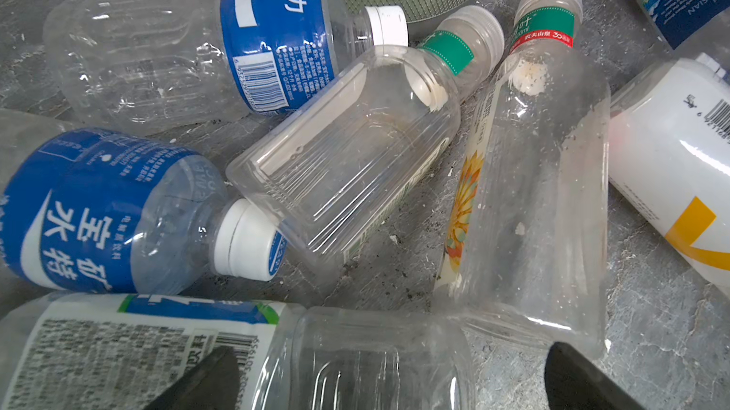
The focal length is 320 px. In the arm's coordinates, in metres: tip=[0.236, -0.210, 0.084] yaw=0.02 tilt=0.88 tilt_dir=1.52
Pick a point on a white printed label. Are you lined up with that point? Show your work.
White printed label: pixel (150, 372)
Spot straight below the gripper: (387, 365)
Error right in the picture ≈ -0.072 m
Error up in the picture ≈ -0.001 m
Picture right, in the arm's axes = (cos(yaw), sin(yaw)) = (cos(0.02), sin(0.02)) = (1.000, 0.020)
Picture up, in the arm's axes = (-sin(yaw), cos(yaw)) = (-0.020, 1.000)
Move = error right × picture right + error up × picture up = -0.072 × (1.000, 0.020) + (-0.001) × (-0.020, 1.000) = (-0.072, -0.002) m
Target = tip + move = (0.236, -0.210) + (-0.072, -0.002) = (0.164, -0.212) m
Distance to move = √((-0.072)² + (-0.002)²) = 0.072 m
Lined up (within 0.02 m)? 0.072 ≥ 0.02, so no
